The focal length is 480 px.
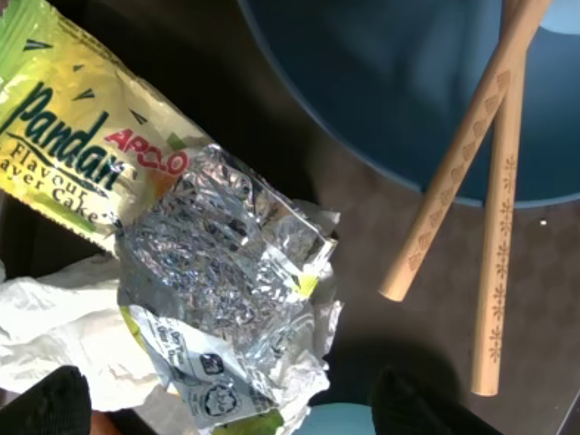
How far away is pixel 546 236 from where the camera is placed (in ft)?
0.761

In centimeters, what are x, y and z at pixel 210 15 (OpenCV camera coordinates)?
(-2.9, -7.2, 16.8)

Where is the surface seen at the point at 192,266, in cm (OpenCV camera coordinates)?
(-2.9, 1.4, 13.7)

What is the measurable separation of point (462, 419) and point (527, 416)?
0.725 ft

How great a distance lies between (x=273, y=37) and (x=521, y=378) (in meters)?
0.209

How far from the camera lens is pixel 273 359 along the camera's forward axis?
148 mm

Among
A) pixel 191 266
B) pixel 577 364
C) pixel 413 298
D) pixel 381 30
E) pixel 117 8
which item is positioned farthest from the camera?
pixel 577 364

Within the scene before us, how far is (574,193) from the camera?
0.168 meters

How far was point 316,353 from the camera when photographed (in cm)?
15.9

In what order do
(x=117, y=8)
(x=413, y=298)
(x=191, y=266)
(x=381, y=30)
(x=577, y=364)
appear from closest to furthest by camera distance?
(x=191, y=266), (x=117, y=8), (x=381, y=30), (x=413, y=298), (x=577, y=364)

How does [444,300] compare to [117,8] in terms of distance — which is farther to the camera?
[444,300]

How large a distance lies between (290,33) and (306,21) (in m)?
0.013

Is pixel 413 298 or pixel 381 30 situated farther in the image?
pixel 413 298

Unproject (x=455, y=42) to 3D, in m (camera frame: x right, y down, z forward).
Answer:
(0.062, -0.067, 0.192)

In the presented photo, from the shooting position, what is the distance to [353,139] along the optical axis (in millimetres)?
146

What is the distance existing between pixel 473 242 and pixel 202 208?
132mm

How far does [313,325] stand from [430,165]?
66mm

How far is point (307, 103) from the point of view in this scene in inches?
5.25

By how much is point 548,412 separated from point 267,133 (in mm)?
207

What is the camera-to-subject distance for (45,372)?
14.4 centimetres

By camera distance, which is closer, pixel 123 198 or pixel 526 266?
pixel 123 198

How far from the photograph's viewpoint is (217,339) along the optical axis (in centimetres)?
10.9

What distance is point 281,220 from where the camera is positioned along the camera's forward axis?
0.152m
